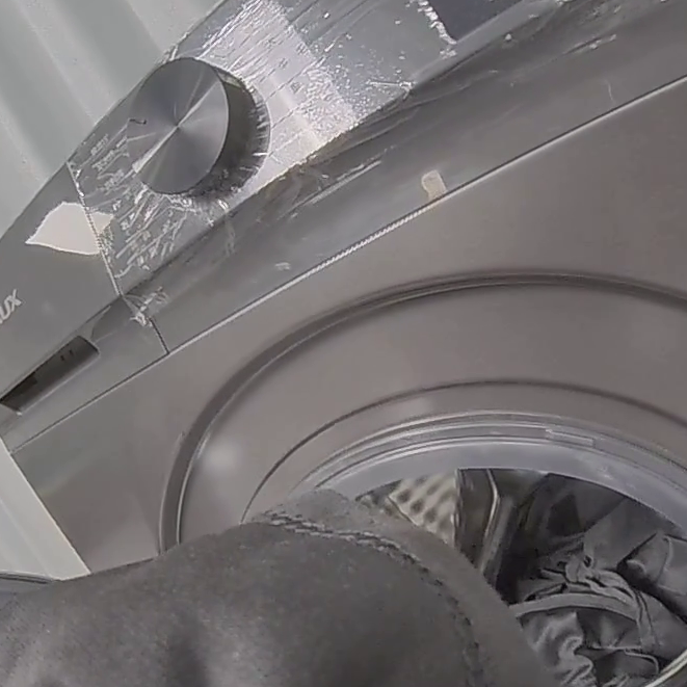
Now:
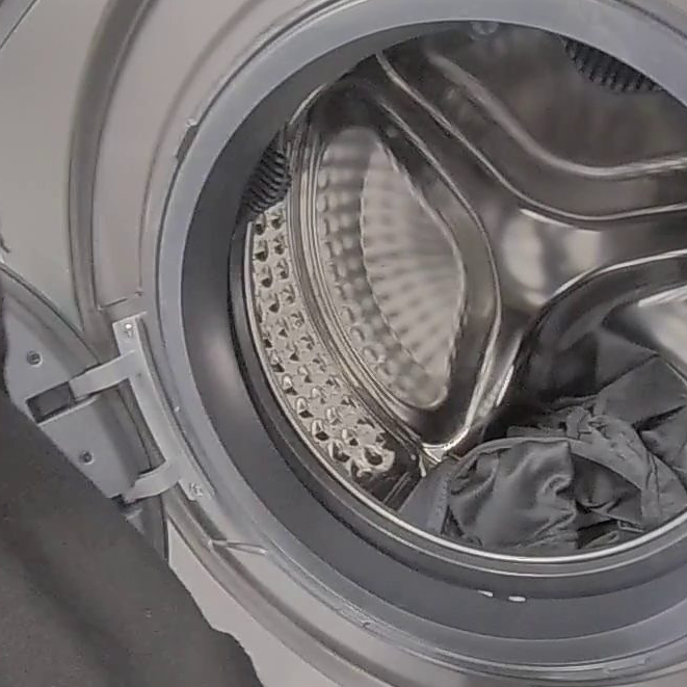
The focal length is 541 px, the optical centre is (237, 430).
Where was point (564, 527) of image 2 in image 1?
[585, 675]
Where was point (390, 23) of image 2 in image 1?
[444, 466]
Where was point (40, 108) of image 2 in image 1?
[122, 472]
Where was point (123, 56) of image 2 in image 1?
[205, 448]
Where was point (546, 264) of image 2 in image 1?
hidden
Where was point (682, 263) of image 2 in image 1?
hidden
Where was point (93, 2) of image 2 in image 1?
[172, 409]
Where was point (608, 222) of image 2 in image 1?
hidden
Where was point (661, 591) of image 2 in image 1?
out of view
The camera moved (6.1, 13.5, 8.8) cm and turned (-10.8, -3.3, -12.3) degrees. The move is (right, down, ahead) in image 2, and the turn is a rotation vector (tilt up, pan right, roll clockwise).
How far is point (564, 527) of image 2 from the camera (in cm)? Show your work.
Same point in image 1: (585, 675)
Lens distortion: too large to triangulate
Estimated depth ~ 33.2 cm
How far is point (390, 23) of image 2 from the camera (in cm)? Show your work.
Same point in image 1: (444, 466)
Lens distortion: too large to triangulate
Estimated depth ~ 15.6 cm
